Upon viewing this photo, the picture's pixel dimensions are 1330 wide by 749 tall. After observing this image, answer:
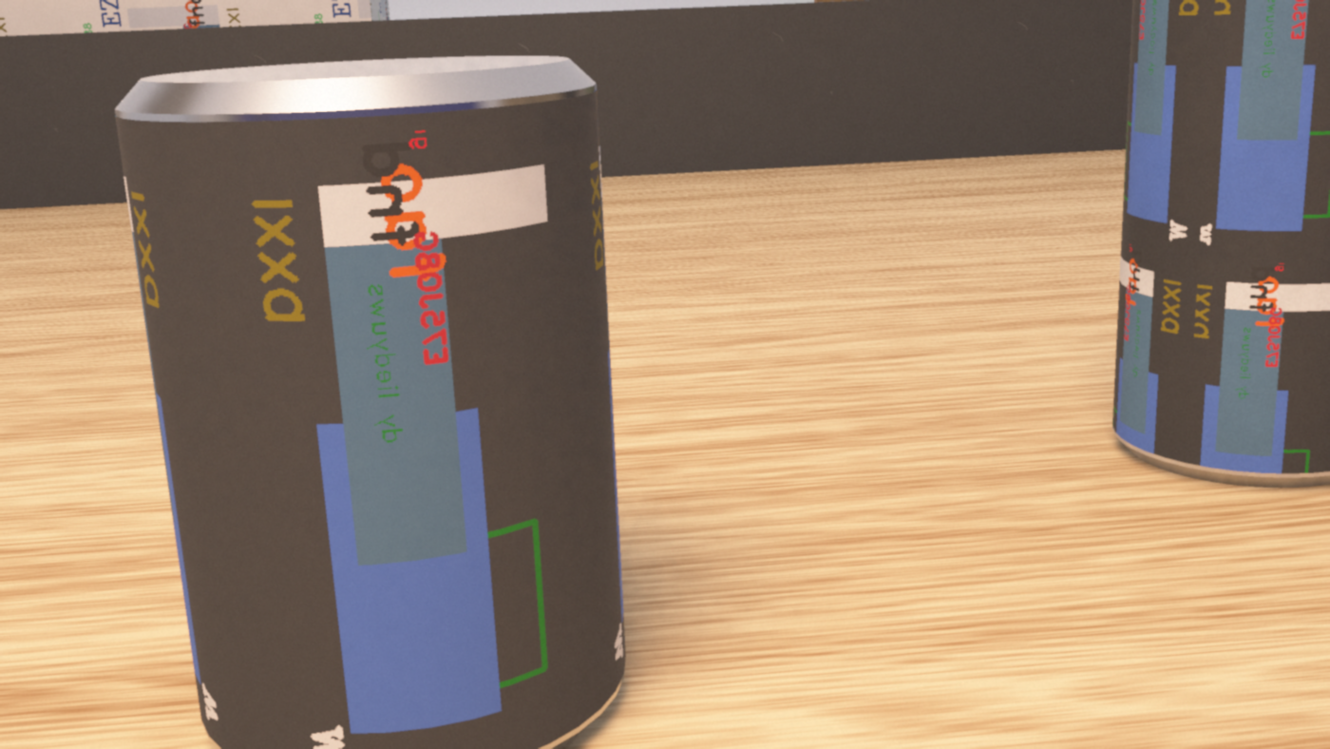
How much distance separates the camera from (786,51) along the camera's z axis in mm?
953

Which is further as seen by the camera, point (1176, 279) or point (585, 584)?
point (1176, 279)

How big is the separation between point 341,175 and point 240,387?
0.114ft

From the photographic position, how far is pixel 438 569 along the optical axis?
20.3 centimetres

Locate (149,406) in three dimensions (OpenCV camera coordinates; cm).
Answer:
(-16.4, 1.0, 43.9)

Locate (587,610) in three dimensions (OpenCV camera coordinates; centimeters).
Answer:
(-1.3, 3.8, 22.3)

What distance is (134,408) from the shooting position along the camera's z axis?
43.7 cm

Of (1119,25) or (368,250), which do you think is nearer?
(368,250)

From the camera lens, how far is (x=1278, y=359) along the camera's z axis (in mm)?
318

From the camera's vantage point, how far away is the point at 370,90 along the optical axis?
18.6cm

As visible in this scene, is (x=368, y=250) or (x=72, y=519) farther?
(x=72, y=519)

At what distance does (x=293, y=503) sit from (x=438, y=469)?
0.021 meters

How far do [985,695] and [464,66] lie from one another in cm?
13.7

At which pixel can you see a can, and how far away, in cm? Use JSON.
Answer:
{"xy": [384, 396], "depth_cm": 19.4}

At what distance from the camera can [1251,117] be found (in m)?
0.307

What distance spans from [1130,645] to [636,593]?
9.7 centimetres

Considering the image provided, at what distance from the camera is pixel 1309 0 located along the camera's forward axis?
29.7cm

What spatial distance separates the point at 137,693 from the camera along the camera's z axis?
0.826ft
